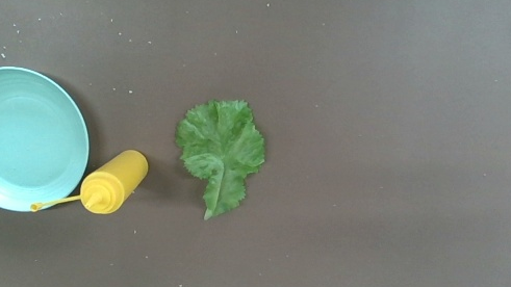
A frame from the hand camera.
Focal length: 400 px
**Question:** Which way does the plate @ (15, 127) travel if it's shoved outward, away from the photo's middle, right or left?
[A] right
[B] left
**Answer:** [B]

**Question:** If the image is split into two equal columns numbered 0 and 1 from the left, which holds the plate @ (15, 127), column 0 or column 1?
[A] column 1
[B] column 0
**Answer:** [B]

